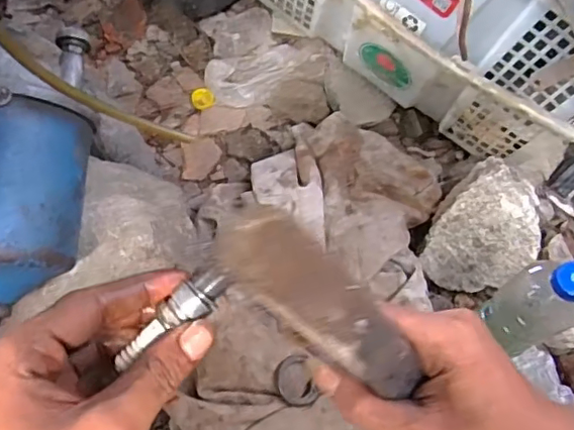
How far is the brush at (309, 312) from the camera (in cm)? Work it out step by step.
Edge pixels: (230, 219), (413, 397)
Actual size parallel to the image plane ≈ 10.3 cm
Size in the image = √((413 − 230)² + (397 − 219)²) = 255 px
Focal length ≈ 580 px
Distance = focal length × actual size / size in the image = 580 × 10.3 / 255 = 23.4 cm
